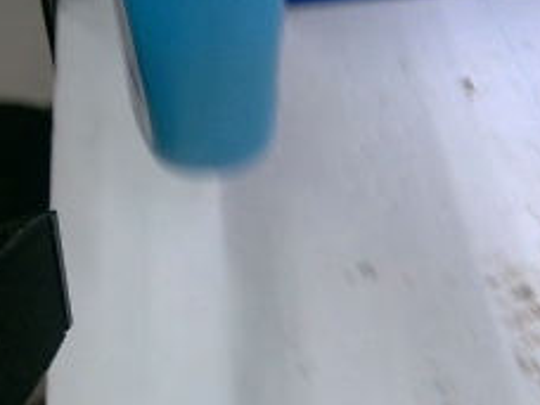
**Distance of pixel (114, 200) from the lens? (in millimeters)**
284

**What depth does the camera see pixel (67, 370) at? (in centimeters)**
24.2

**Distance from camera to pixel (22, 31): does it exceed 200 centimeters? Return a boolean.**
False

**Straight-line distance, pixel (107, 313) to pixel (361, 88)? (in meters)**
0.199

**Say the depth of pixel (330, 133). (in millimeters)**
308

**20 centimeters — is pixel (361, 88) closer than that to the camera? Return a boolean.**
False

